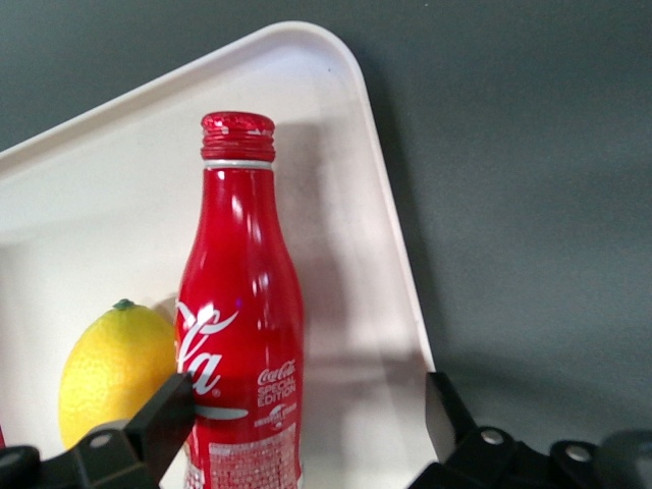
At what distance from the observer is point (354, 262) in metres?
0.172

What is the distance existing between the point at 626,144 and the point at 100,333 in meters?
0.219

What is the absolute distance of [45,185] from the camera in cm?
22.2

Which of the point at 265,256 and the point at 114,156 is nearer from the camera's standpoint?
the point at 265,256

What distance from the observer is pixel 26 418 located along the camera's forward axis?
0.244 m

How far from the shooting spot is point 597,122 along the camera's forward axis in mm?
142

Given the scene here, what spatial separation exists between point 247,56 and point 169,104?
0.047 metres

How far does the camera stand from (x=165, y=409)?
0.117 m

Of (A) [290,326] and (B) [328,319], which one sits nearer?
(A) [290,326]

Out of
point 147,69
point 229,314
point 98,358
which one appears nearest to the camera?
point 229,314

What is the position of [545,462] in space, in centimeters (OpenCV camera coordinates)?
(5.2, 5.2, 9.4)

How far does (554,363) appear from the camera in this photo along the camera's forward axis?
6.07 inches

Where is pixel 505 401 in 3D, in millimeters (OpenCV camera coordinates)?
(72, 65, 161)

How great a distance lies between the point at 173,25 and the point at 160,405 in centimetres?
17.5

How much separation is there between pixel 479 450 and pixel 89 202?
0.718 ft

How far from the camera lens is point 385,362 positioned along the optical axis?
0.564ft

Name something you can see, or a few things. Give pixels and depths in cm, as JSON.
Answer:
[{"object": "bottle", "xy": [240, 306], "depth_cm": 13.7}, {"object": "tray", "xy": [345, 214], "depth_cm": 17.1}]

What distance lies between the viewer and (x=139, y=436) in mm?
104
